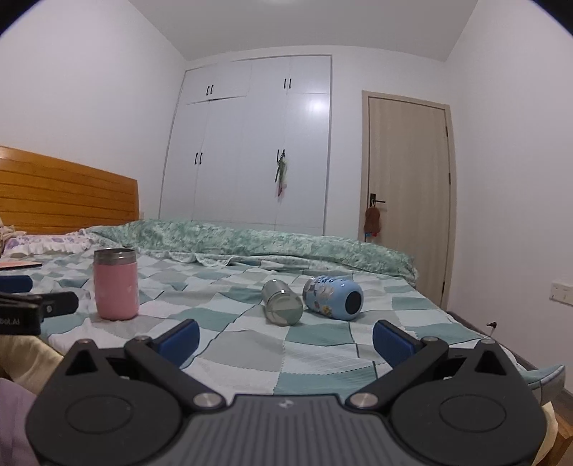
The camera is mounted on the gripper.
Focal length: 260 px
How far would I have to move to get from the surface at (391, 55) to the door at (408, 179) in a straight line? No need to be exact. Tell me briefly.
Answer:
approx 151 centimeters
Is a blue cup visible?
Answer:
yep
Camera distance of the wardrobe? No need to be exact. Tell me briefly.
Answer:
Estimated at 243 centimeters.
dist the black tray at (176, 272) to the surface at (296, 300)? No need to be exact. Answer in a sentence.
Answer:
No black tray in view, so I can't say.
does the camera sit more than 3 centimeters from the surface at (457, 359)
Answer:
yep
